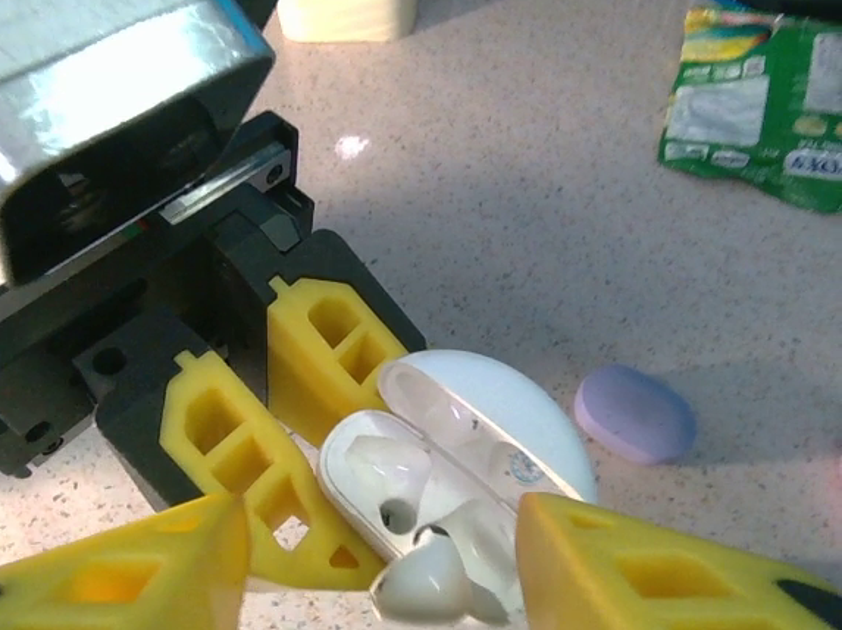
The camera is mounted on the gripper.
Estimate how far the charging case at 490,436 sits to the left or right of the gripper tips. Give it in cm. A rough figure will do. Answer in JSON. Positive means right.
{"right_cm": 2}
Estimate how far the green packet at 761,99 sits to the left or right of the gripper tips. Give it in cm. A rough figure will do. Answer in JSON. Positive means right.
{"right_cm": 27}
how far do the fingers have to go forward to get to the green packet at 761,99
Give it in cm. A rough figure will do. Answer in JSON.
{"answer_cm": 35}
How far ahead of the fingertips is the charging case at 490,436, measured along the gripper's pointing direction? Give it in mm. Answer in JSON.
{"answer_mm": 13}
